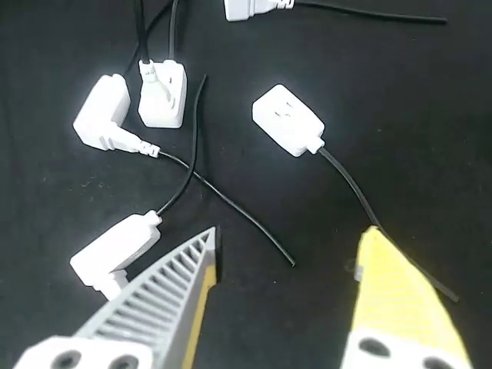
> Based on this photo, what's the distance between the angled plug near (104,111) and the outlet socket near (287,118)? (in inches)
5.1
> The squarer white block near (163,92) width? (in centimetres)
3.4
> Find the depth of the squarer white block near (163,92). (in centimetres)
25.5
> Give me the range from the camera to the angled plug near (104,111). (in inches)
9.8
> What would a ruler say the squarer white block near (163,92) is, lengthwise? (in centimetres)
5.3
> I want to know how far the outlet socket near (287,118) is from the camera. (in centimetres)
24.8
